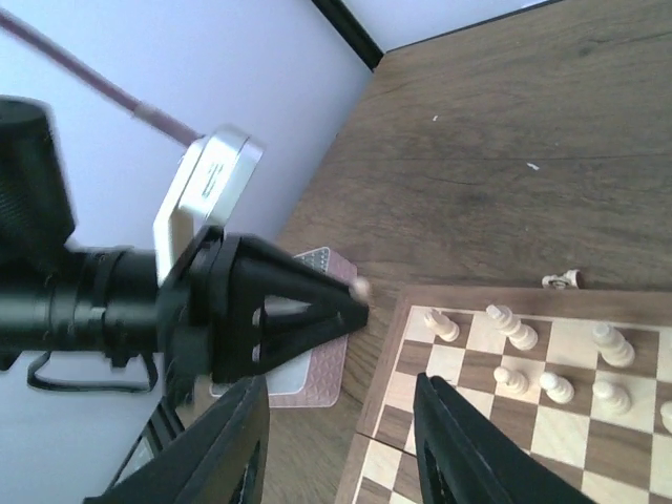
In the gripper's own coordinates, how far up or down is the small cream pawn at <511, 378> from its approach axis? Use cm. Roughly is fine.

down: 12 centimetres

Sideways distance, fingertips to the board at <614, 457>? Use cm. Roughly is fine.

right: 16 centimetres

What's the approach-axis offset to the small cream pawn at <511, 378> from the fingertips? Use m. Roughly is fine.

0.14 metres

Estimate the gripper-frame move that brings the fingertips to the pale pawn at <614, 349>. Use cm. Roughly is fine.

right: 16 centimetres, down: 8 centimetres, forward: 12 centimetres

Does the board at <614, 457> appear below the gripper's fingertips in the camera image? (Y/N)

Y

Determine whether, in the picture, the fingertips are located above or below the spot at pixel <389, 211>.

below

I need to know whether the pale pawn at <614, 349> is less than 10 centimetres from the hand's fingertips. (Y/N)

N

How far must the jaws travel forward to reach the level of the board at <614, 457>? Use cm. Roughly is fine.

9 centimetres

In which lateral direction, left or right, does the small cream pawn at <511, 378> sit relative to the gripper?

right

